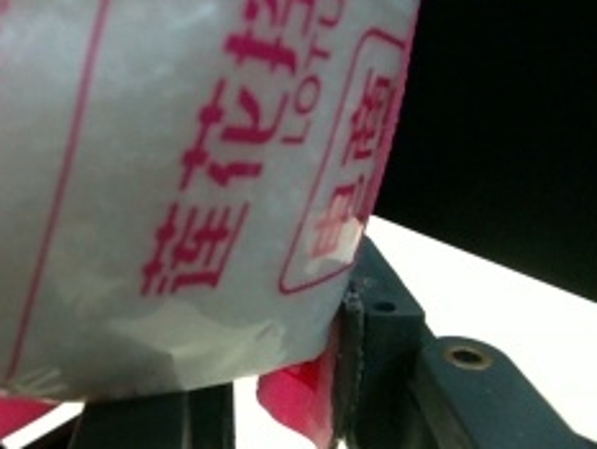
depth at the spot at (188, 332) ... 61 millimetres
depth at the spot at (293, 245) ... 63 millimetres
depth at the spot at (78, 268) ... 50 millimetres
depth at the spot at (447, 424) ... 67 millimetres
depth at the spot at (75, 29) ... 41 millimetres
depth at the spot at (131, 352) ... 59 millimetres
